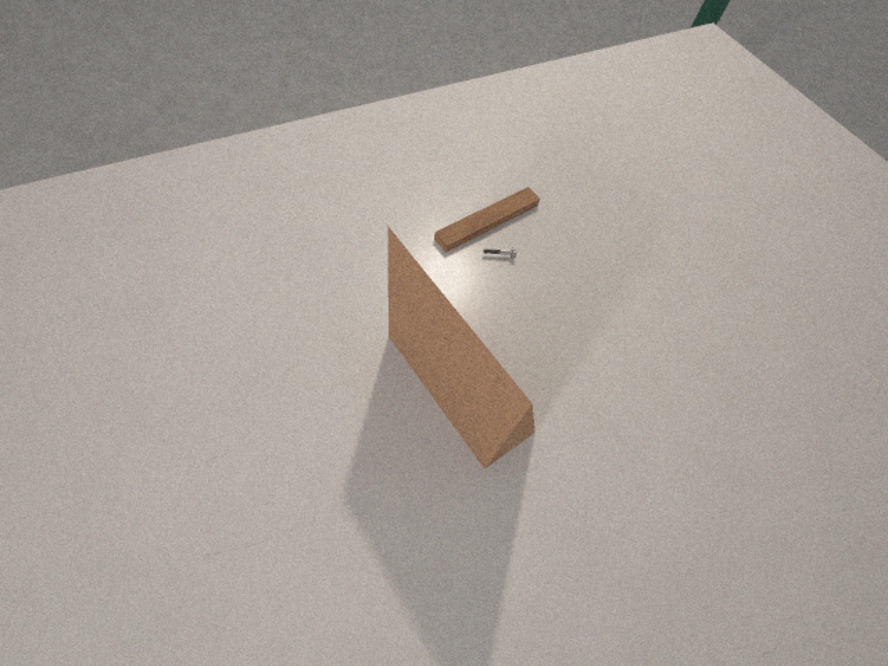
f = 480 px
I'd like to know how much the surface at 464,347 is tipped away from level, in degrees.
90 deg
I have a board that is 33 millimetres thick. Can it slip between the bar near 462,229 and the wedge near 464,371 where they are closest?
yep
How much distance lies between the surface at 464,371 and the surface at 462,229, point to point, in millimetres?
222 millimetres
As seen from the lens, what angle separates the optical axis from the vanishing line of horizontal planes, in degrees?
60 deg
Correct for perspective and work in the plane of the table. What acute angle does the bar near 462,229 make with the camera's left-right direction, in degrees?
36 deg
